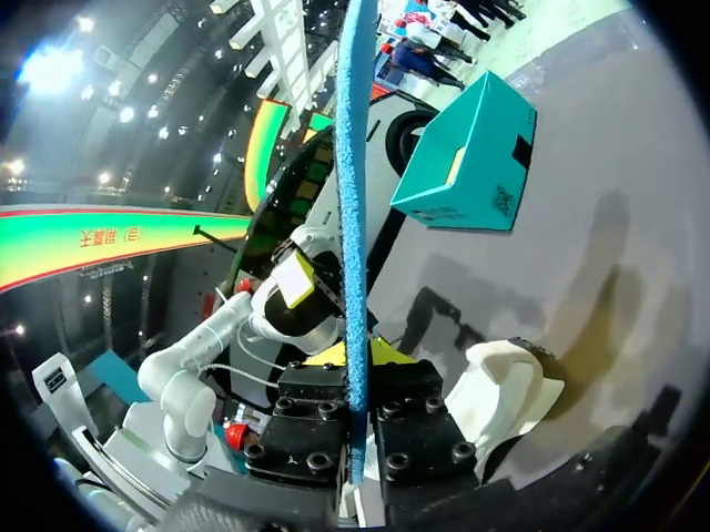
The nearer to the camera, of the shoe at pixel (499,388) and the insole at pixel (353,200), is the insole.
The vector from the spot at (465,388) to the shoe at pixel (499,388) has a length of 2.3 inches.
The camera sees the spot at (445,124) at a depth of 22.4 inches.
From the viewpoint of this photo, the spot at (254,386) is 104.1 inches away.
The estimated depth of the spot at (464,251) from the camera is 18.3 inches.
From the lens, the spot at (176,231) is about 185.5 inches away.
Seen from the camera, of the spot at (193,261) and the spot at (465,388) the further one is the spot at (193,261).
